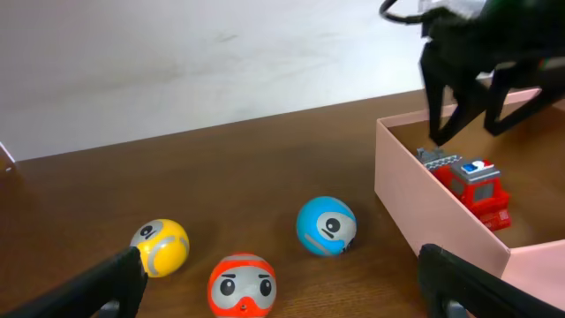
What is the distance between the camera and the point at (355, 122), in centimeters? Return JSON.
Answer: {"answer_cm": 53.4}
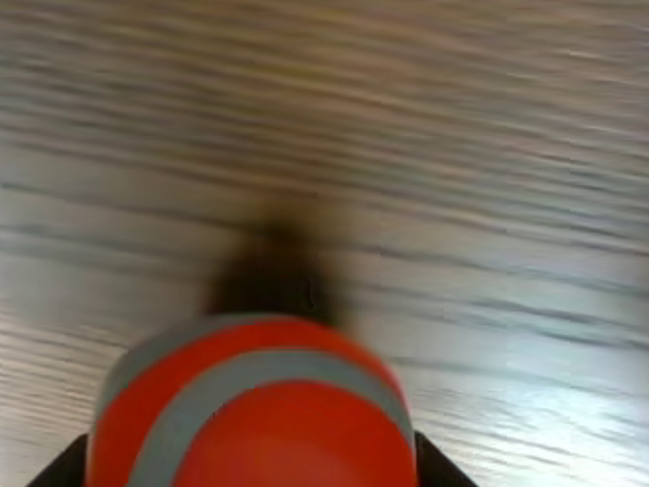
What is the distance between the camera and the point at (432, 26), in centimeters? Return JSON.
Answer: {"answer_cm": 9.4}
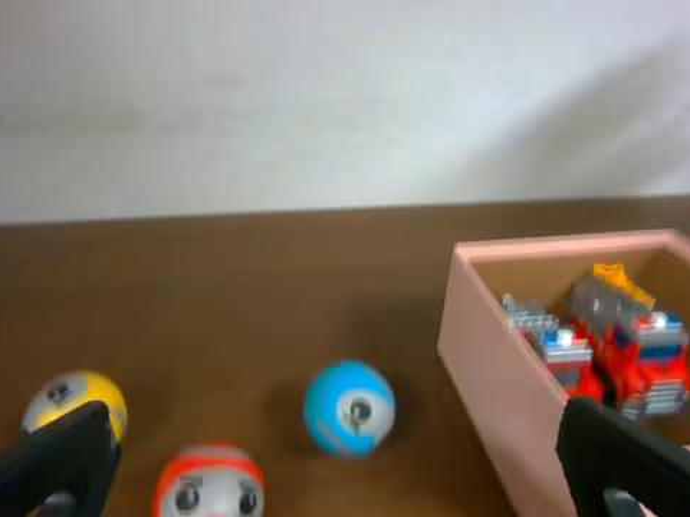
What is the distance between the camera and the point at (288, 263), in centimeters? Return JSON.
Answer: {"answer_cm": 51.6}
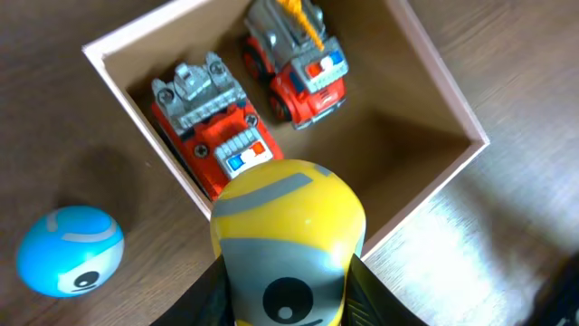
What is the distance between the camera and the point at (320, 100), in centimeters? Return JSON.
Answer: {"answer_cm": 23.4}
